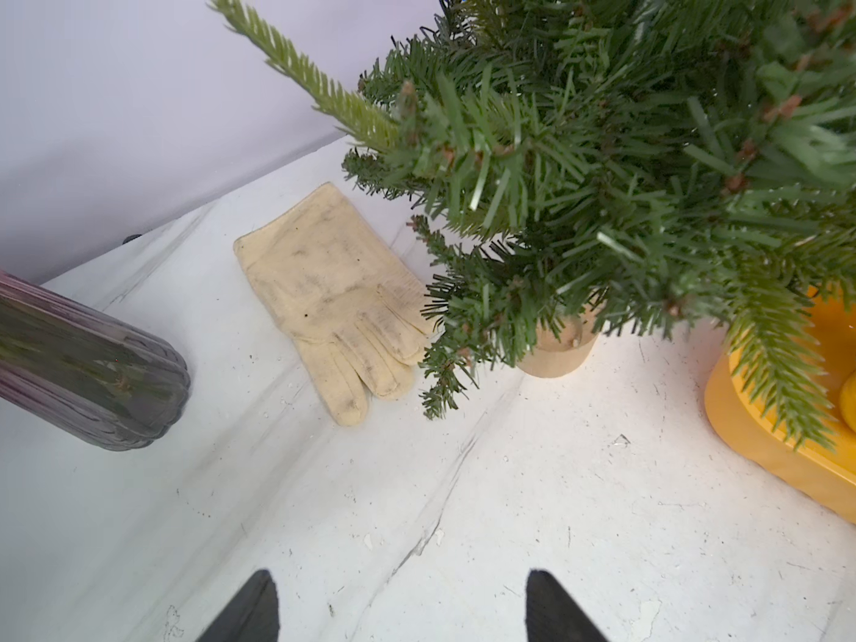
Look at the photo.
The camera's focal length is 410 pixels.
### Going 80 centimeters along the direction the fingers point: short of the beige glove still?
No

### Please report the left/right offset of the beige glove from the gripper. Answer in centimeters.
6.5 centimeters left

